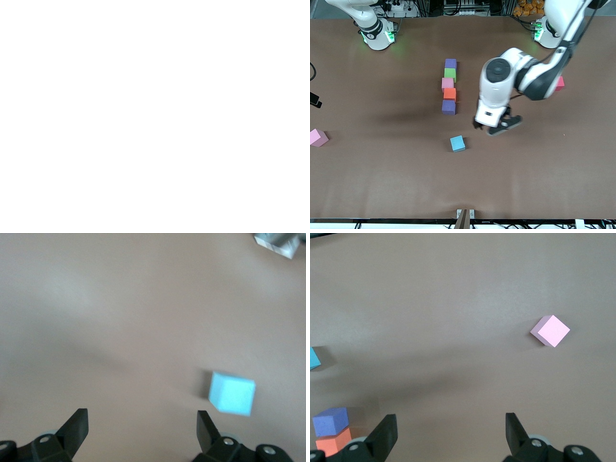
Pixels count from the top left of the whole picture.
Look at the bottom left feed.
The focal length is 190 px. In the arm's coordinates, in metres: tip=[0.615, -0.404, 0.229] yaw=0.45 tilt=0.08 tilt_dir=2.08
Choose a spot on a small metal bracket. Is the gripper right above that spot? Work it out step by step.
Small metal bracket: at (277, 242)
Spot straight below the gripper: (150, 378)
Gap right in the picture: about 0.258 m
Gap up in the picture: about 0.268 m
Picture right, in the arm's axes = (cos(yaw), sin(yaw)) = (cos(0.45), sin(0.45)) = (0.900, 0.435)
Picture up, in the arm's axes = (-sin(yaw), cos(yaw)) = (-0.435, 0.900)
Move = gap right * picture right + gap up * picture up = 0.258 * (0.900, 0.435) + 0.268 * (-0.435, 0.900) = (0.116, 0.353) m
Goal = tip + move = (0.615, -0.404) + (0.116, 0.353) = (0.731, -0.051) m
Distance to move = sqrt(0.116^2 + 0.353^2) = 0.372 m
Lined up (within 0.02 m)? 0.372 >= 0.02, so no
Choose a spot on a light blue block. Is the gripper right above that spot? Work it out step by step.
Light blue block: at (233, 393)
Spot straight below the gripper: (150, 378)
Gap right in the picture: about 0.152 m
Gap up in the picture: about -0.023 m
Picture right, in the arm's axes = (cos(yaw), sin(yaw)) = (cos(0.45), sin(0.45)) = (0.900, 0.435)
Picture up, in the arm's axes = (-sin(yaw), cos(yaw)) = (-0.435, 0.900)
Move = gap right * picture right + gap up * picture up = 0.152 * (0.900, 0.435) + (-0.023) * (-0.435, 0.900) = (0.147, 0.045) m
Goal = tip + move = (0.615, -0.404) + (0.147, 0.045) = (0.762, -0.359) m
Distance to move = sqrt(0.147^2 + 0.045^2) = 0.154 m
Lined up (within 0.02 m)? 0.154 >= 0.02, so no
